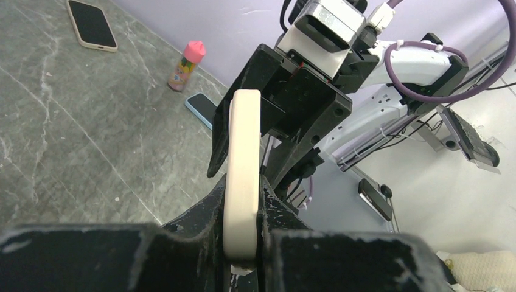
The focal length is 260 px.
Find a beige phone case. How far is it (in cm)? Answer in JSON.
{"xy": [242, 176], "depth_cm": 9.4}
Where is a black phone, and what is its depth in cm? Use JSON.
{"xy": [370, 194], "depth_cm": 89.9}
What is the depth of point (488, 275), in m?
1.243
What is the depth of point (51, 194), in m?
0.358
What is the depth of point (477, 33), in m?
0.677
